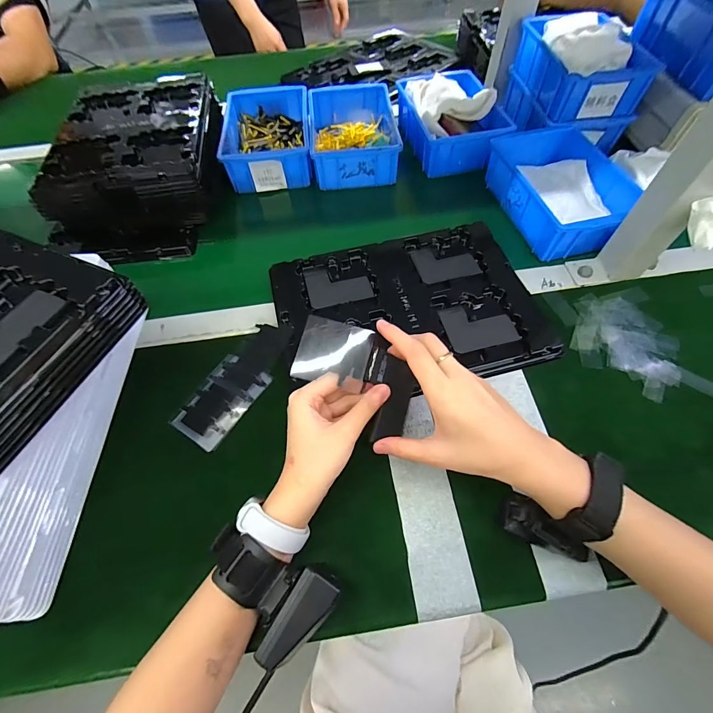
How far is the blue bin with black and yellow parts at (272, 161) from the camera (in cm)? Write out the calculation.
Opposite edges: (265, 87), (265, 192)
True size ≈ 17.7 cm
Apparent size = 192 - 87 = 105 px
Focal length ≈ 360 px
Distance = focal length · true size / apparent size = 360 · 17.7 / 105 = 60.7 cm
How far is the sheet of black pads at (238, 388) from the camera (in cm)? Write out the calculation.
Opposite edges: (286, 325), (190, 440)
True size ≈ 16.7 cm
Apparent size = √((286 - 190)² + (440 - 325)²) = 150 px
Distance = focal length · true size / apparent size = 360 · 16.7 / 150 = 40.1 cm
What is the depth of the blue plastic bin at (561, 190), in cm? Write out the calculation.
Opposite edges: (493, 139), (607, 241)
True size ≈ 21.5 cm
Apparent size = √((607 - 493)² + (241 - 139)²) = 153 px
Distance = focal length · true size / apparent size = 360 · 21.5 / 153 = 50.6 cm
